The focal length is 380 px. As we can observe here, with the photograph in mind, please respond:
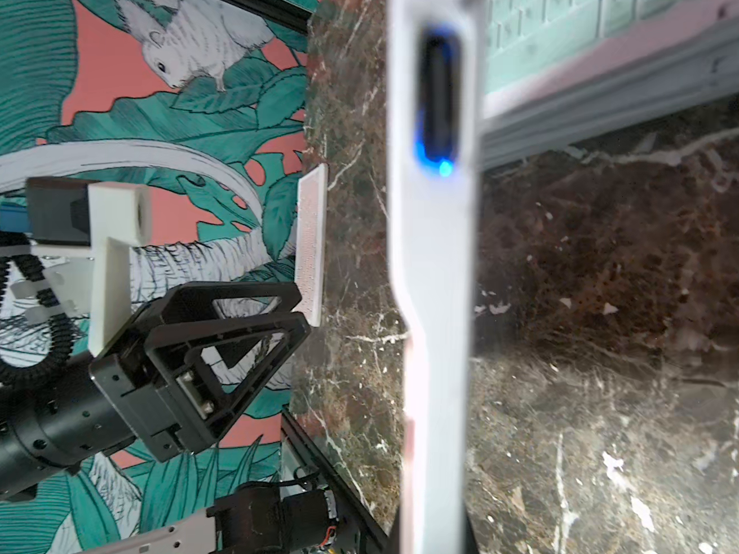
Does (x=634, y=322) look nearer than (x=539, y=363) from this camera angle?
Yes

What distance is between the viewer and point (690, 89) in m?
0.147

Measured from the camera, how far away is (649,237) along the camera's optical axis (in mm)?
176

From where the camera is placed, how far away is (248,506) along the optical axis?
0.468m

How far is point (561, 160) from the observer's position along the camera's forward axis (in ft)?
0.747

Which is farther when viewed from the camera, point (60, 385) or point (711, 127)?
point (60, 385)

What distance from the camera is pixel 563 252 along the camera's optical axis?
0.725 ft

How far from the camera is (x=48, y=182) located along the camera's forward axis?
8.25 inches

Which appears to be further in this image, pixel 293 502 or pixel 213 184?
pixel 213 184

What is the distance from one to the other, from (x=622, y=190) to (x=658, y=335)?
0.074 metres

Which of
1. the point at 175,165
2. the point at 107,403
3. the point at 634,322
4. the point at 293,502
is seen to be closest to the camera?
the point at 634,322

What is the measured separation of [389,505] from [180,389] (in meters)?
0.278

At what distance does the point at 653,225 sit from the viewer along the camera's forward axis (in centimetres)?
17.5

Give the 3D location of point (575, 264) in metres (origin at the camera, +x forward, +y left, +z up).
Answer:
(0.213, -0.125, 0.007)

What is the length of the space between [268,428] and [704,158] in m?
0.800

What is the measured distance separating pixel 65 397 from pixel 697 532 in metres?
0.321

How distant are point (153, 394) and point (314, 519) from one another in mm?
363

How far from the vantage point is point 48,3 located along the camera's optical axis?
0.652 metres

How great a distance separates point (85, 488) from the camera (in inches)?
26.55

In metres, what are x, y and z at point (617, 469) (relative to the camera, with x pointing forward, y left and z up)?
(0.182, -0.133, -0.097)

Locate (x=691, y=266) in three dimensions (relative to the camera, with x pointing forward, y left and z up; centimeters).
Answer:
(15.8, -15.2, 0.5)

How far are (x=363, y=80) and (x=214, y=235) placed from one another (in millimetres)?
393

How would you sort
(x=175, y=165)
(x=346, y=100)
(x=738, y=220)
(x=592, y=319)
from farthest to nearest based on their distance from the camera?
1. (x=175, y=165)
2. (x=346, y=100)
3. (x=592, y=319)
4. (x=738, y=220)
